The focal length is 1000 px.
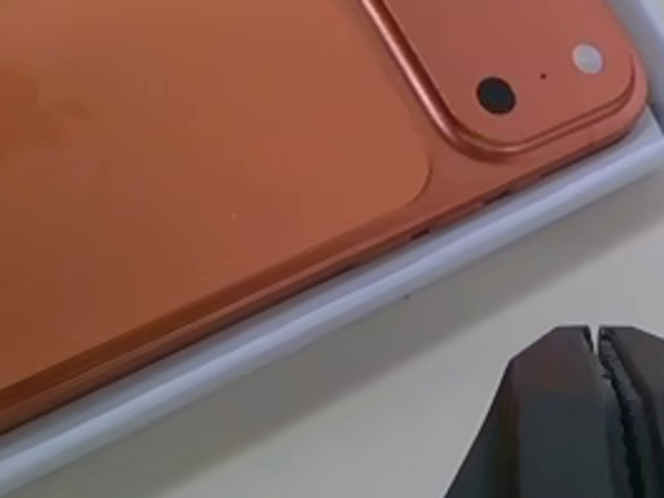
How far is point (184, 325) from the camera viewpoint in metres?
0.16

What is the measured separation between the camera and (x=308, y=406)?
0.17 meters

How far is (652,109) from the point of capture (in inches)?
7.97

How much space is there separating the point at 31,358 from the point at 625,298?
10.4 centimetres

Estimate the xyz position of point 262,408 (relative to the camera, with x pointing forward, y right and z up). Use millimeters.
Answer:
(164, -11, -26)

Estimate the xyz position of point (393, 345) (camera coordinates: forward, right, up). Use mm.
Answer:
(172, 11, -17)

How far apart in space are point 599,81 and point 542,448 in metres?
0.14

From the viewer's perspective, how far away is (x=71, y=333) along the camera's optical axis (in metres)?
0.15

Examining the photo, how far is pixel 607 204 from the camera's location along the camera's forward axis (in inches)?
7.55

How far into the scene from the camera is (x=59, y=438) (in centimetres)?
15.4

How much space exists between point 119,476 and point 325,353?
3.7 cm

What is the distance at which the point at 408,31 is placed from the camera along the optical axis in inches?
7.36

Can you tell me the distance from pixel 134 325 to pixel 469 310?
0.06m

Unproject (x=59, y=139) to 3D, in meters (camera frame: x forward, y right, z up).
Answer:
(0.165, -0.042, 0.017)

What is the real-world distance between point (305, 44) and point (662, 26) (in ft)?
0.26

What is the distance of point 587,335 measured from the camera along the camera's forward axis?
0.09 m

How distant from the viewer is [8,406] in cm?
14.9

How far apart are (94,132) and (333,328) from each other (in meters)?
0.05
